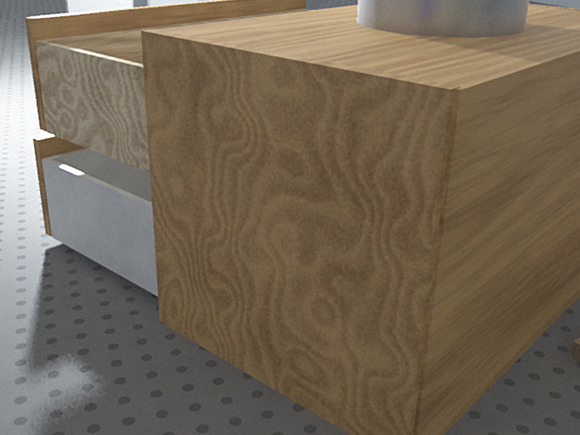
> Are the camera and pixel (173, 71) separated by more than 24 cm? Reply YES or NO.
YES
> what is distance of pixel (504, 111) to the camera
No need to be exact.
48 cm
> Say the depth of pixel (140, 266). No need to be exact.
75 cm
